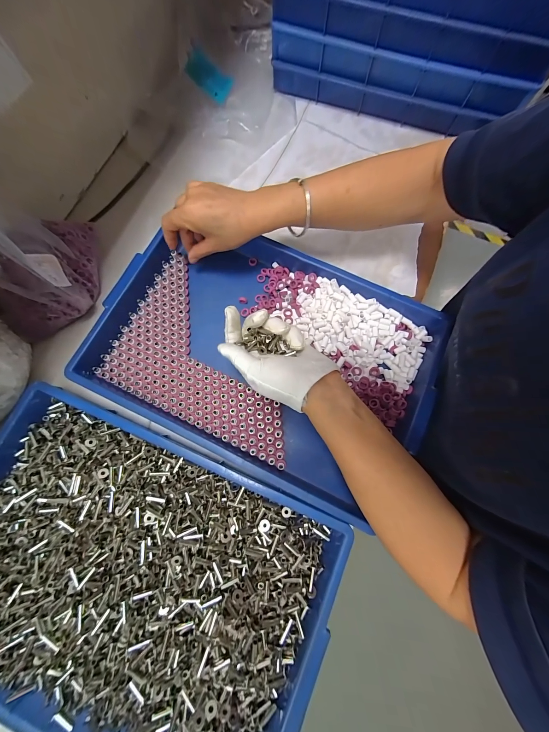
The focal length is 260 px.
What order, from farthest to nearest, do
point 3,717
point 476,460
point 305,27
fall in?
point 305,27 > point 3,717 > point 476,460

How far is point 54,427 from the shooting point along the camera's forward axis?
32.6 cm

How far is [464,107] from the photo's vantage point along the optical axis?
415 millimetres

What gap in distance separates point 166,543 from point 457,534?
0.29 m

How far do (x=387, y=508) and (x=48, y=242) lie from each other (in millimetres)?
510

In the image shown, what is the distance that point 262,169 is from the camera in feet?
1.46

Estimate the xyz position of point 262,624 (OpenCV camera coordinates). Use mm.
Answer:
(-13, 268, 266)

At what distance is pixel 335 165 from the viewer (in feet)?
1.51

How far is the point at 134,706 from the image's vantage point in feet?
0.84

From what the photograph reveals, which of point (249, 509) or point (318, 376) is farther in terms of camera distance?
point (249, 509)

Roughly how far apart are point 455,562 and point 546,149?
34.7cm

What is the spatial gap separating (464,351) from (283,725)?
0.39 m

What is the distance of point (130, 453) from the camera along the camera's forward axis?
1.040 ft

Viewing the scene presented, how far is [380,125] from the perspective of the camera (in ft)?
1.54

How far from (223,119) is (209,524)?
62.6cm

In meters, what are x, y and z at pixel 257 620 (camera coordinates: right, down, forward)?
(-0.018, 0.265, 0.268)

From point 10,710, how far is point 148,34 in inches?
37.02

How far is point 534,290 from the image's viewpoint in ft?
0.66

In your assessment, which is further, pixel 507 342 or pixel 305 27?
pixel 305 27

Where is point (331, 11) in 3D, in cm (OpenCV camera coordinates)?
(8.3, -51.3, 37.2)

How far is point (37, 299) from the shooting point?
1.043 feet

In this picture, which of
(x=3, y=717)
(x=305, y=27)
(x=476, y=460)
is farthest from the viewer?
(x=305, y=27)

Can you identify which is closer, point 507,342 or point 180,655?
point 507,342
